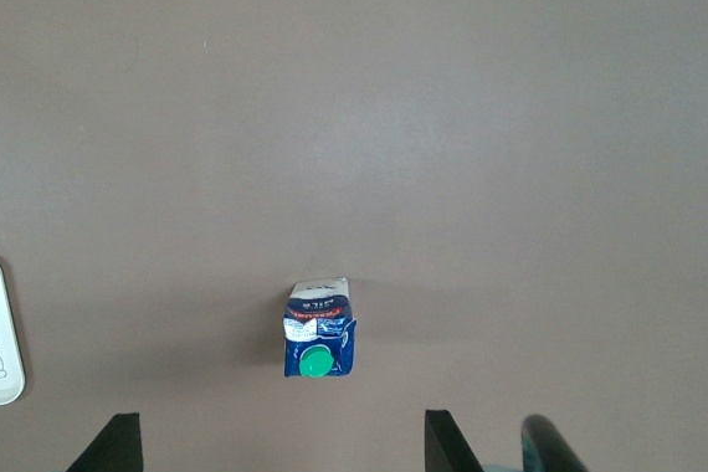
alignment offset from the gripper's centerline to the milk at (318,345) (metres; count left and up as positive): -0.018, -0.085
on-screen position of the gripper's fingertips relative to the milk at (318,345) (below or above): below
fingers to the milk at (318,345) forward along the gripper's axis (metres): 0.329
